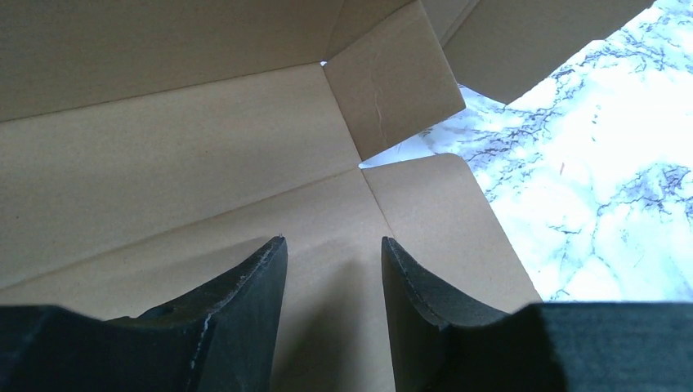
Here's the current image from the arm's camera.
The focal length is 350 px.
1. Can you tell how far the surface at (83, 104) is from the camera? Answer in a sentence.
The estimated depth of the surface at (83, 104) from the camera is 6 in.
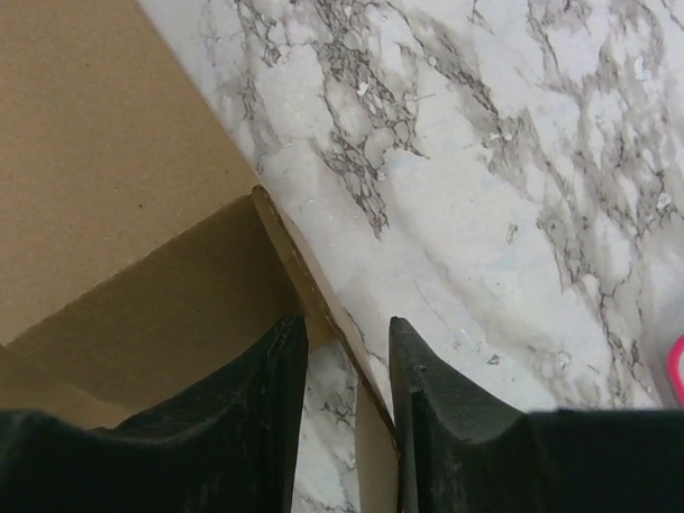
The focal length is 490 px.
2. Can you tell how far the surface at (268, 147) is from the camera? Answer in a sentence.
The estimated depth of the surface at (268, 147) from the camera is 12 in.
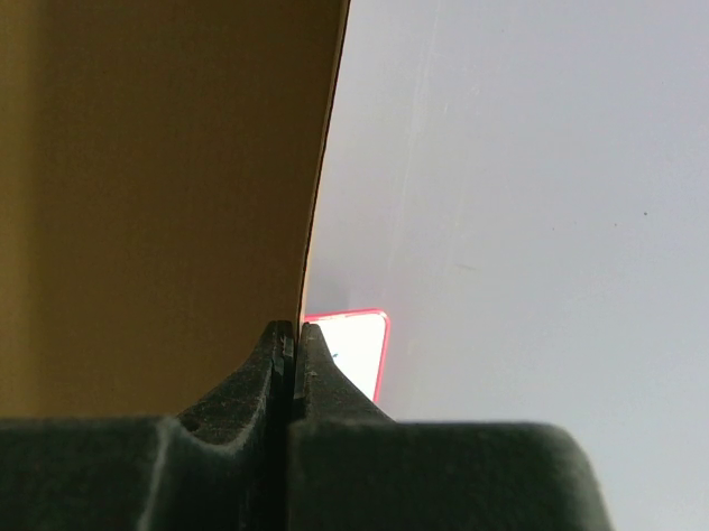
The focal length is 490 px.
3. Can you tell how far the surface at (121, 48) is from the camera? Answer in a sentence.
The estimated depth of the surface at (121, 48) from the camera is 6 in.
